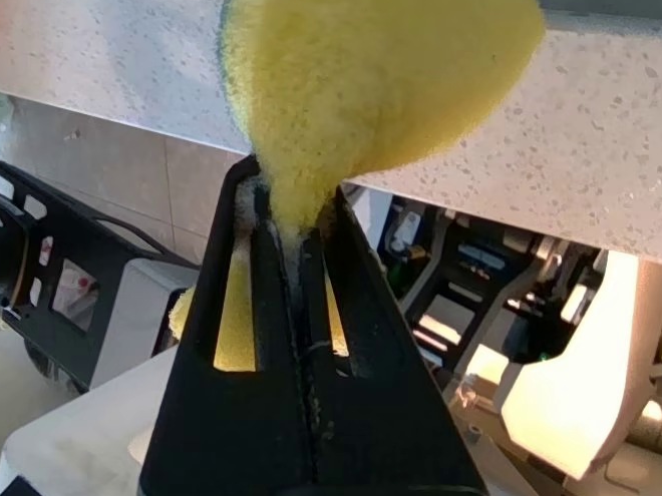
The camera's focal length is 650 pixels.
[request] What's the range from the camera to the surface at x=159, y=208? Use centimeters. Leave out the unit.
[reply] 176.5
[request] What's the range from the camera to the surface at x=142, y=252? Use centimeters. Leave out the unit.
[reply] 55.2
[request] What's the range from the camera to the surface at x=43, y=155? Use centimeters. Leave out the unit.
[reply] 194.7
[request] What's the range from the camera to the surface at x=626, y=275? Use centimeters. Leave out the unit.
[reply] 98.3
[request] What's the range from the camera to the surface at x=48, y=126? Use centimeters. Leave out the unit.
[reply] 188.8
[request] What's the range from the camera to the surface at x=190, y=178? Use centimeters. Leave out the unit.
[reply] 167.1
